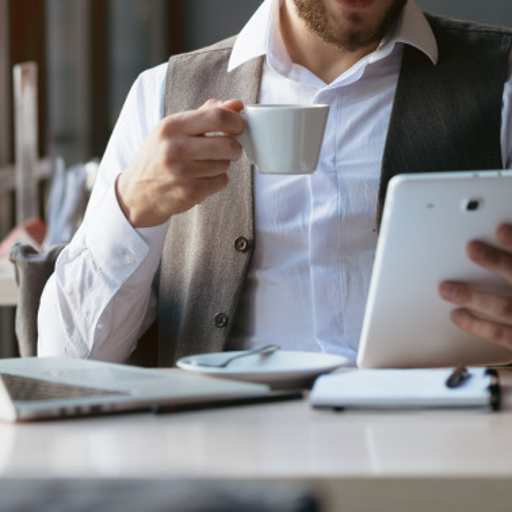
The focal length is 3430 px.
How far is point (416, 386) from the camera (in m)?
2.82
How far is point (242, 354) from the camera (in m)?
2.99
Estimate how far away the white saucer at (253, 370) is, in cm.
294.2
